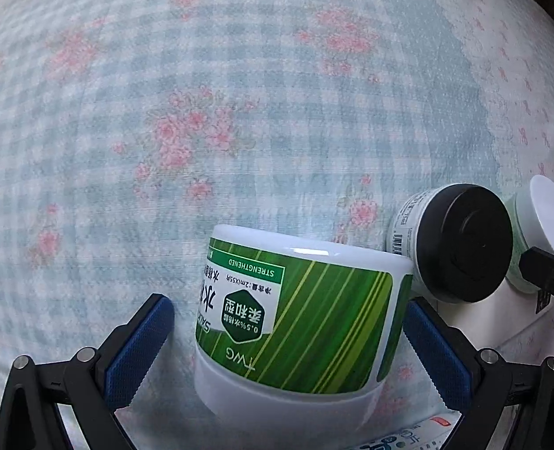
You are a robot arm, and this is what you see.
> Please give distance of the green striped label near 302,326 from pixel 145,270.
about 82 millimeters
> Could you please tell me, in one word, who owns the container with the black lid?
Unknown
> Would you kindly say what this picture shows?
A white container with a green striped label lies between black gripper fingers on a blue checked cloth with pink flowers, with other containers nearby.
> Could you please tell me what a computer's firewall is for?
Blocking unwanted network traffic
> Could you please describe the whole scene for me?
A pale blue checked fabric with pink floral patterns covers most of the view. Near the bottom, a white container with a green label sits between two dark gripper fingers. To its right are a container with a black lid and another with a white top, partly cut off by the edge of the photo.
